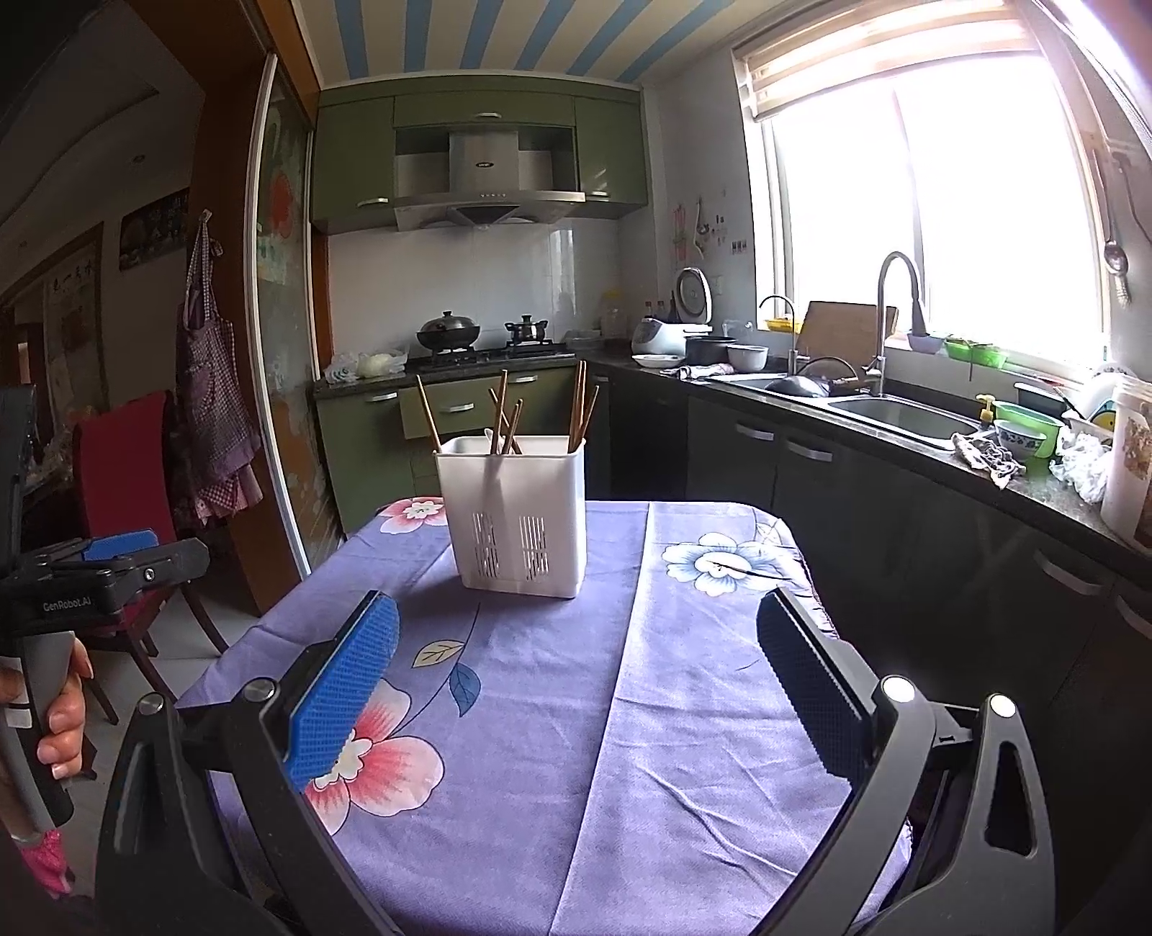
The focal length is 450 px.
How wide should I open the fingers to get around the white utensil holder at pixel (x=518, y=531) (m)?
Just about 0.141 metres.
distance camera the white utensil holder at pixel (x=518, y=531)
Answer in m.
Approximately 0.431 metres.
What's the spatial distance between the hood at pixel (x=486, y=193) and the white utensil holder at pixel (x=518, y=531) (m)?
About 1.964 metres.
